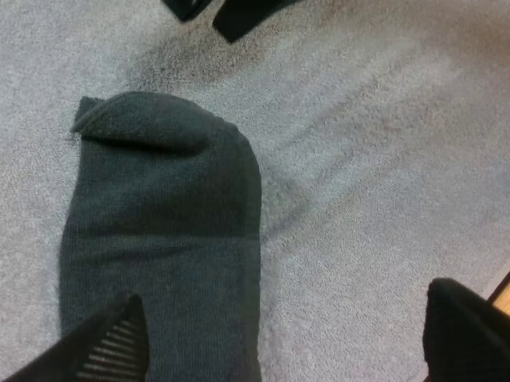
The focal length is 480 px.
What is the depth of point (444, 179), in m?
0.425
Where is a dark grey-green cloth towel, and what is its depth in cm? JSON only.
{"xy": [162, 227], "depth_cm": 35.9}
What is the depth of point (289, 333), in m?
0.351
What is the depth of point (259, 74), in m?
0.433
